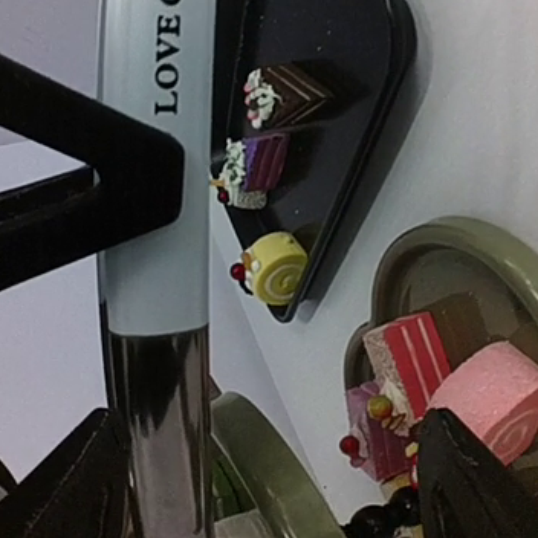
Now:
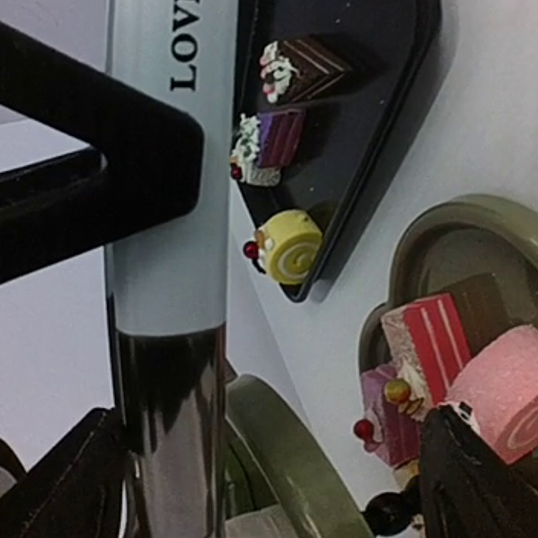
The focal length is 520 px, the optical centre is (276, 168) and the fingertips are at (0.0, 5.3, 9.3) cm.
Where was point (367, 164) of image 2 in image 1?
[348, 187]
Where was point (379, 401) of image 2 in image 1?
[364, 417]
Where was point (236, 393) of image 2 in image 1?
[220, 410]
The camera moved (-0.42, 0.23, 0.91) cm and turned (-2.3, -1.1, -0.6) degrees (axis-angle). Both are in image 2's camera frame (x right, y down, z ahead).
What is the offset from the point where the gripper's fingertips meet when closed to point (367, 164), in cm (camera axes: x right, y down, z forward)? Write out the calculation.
Same point in image 1: (348, 187)
Lens distortion: small
With the camera's turn undone = (348, 187) rotated by (2.3, 1.1, 0.6) degrees = (358, 167)
Disparity in x = 358 - 367 = -9 px, too small to triangulate
Depth by eye: about 28.9 cm
Right of the camera = (x - centre x) * depth / focal length = (367 - 276) * 28.9 / 520 = 5.1 cm
Down from the camera = (y - centre y) * depth / focal length = (164 - 168) * 28.9 / 520 = -0.2 cm
Offset = (right, down, depth) - fingertips = (5.1, -0.2, 28.9) - (0.0, 5.3, 9.3) = (5.1, -5.5, 19.6) cm
If I closed now, would that point be between the fingertips? no
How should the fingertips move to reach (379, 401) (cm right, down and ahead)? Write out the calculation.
Same point in image 1: (364, 417)
Lens distortion: too large to triangulate
Depth by eye: about 30.2 cm
Right of the camera: about 6.5 cm
Down from the camera: about 14.7 cm
Offset = (right, down, depth) - fingertips = (6.5, 14.7, 30.2) - (0.0, 5.3, 9.3) = (6.5, 9.4, 20.9) cm
If I closed now, would that point be between the fingertips? no
